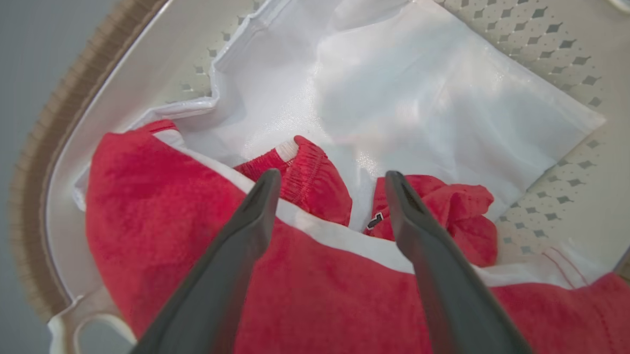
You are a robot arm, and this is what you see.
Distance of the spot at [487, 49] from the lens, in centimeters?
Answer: 19.4 centimeters.
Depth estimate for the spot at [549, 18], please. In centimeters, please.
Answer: 15.0 centimeters.
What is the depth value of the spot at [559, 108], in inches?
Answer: 6.4 inches.
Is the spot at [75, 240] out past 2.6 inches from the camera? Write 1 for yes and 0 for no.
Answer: 1
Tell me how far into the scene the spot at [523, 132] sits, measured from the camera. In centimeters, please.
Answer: 17.8 centimeters.
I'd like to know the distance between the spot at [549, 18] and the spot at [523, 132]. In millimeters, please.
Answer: 73 millimeters.
